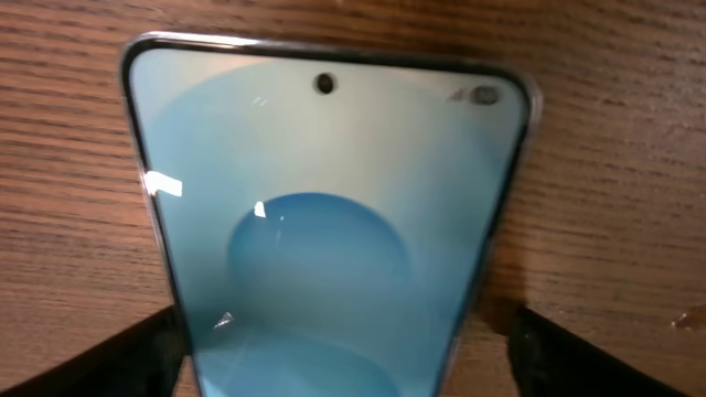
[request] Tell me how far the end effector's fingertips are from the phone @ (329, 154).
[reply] roughly 4.9 cm
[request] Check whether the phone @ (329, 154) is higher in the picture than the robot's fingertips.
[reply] yes
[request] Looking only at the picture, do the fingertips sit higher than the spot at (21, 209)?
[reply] no
